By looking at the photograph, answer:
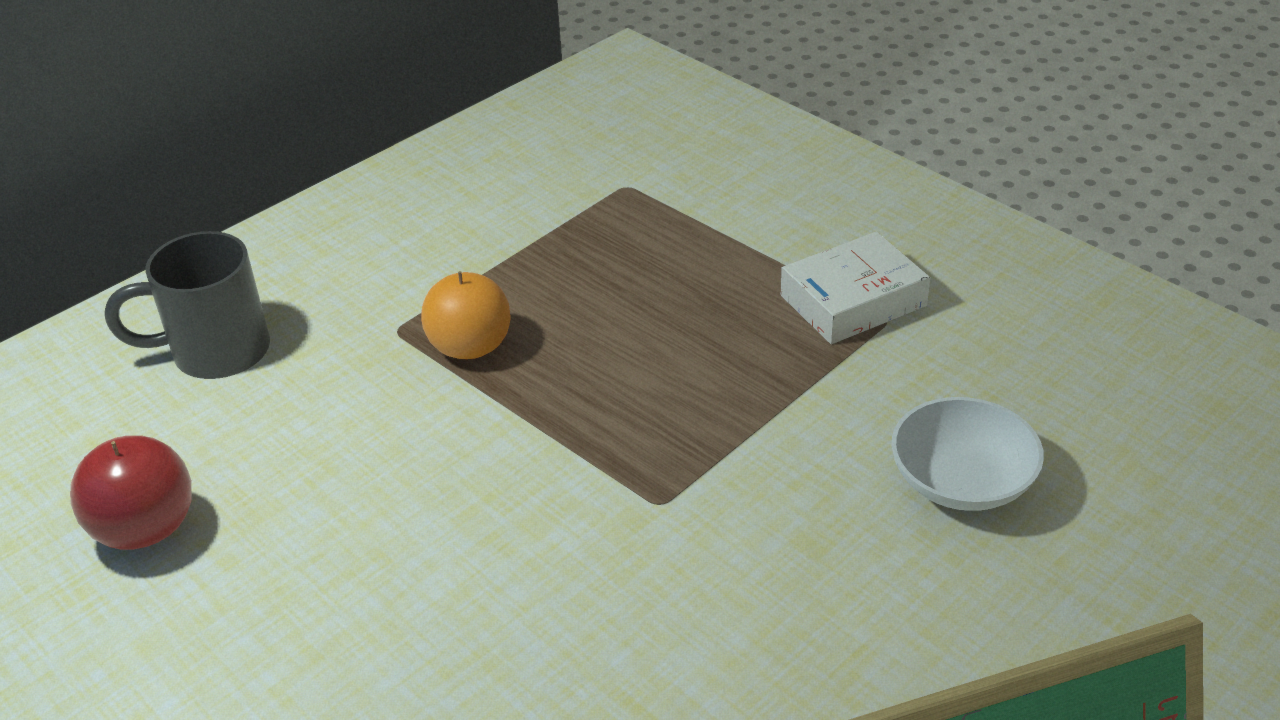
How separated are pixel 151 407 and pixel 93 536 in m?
0.151

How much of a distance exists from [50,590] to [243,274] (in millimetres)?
254

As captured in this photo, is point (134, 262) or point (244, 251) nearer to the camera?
point (244, 251)

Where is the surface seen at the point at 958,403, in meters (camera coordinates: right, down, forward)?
(0.214, 0.029, 0.984)

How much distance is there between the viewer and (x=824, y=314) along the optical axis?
41.93 inches

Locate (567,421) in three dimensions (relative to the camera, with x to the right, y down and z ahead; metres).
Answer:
(-0.051, 0.043, 1.021)

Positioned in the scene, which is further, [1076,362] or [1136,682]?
[1076,362]

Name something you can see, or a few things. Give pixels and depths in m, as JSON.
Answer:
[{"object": "box", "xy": [854, 287], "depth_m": 1.077}, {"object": "bowl", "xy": [967, 453], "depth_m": 0.980}]

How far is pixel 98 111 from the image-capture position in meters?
1.213

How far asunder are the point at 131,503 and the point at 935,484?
0.510 metres

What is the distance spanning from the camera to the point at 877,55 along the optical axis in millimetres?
2707

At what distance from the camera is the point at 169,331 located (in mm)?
1052

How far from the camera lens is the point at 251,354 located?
1.074 m

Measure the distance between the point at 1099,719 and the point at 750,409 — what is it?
0.432 m

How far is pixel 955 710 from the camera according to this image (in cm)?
60.3

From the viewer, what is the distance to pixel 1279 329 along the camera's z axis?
2084 mm

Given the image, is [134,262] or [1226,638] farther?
[134,262]

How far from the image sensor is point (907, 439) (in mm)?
974
